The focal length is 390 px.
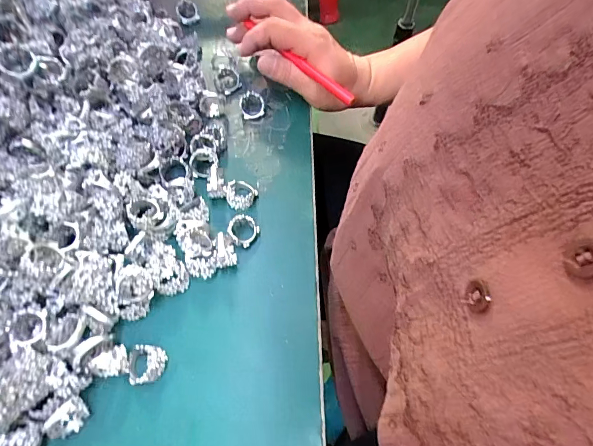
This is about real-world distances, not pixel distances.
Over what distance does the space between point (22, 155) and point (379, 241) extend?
25.1 centimetres

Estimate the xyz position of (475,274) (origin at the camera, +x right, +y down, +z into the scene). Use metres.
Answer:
(0.068, 0.019, 0.149)

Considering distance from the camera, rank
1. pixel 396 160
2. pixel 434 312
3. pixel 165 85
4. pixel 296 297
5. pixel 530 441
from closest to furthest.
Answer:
1. pixel 530 441
2. pixel 434 312
3. pixel 396 160
4. pixel 296 297
5. pixel 165 85

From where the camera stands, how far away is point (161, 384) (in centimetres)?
24.6

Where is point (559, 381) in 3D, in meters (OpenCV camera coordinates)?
(0.079, 0.048, 0.117)

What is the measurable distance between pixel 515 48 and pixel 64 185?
0.888 feet

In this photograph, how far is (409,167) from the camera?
18.4cm

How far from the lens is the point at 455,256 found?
15.9 cm

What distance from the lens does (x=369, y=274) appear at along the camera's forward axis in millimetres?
237

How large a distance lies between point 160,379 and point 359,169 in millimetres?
180

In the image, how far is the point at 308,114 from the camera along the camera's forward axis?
1.163 ft

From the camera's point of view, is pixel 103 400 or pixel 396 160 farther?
pixel 103 400

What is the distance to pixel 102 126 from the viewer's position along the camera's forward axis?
28.4 centimetres

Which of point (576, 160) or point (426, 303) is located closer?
point (576, 160)

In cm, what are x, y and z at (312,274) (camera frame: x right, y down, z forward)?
(1.1, 3.7, 28.6)

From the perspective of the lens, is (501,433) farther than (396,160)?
No

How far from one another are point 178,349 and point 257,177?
0.14m

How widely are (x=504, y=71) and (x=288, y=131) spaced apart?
20.8 centimetres

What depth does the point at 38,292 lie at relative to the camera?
0.803 feet

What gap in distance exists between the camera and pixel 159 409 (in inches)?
9.47

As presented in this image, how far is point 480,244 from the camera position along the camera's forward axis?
0.491 ft

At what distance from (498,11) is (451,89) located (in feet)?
0.13

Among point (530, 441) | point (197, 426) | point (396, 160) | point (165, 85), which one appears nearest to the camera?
point (530, 441)
